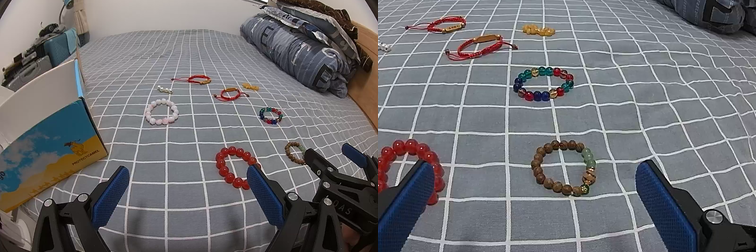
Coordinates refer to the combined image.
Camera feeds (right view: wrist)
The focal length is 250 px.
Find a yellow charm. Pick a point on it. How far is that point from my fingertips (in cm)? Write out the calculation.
Where the fingertips would meet: at (540, 163), depth ~ 12.9 cm
Yellow charm: at (537, 31), depth ~ 40.3 cm
Ahead = object depth - fingertip depth = 40.3 - 12.9 = 27.4 cm
Right of the fingertips ~ -0.2 cm
Down from the fingertips ~ -14.1 cm
Distance = sqrt(ahead**2 + right**2 + down**2) = sqrt(27.4**2 + (-0.2)**2 + (-14.1)**2) = 30.8 cm
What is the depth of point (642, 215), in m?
0.173
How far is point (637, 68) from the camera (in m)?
0.331
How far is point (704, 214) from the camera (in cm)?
6.4
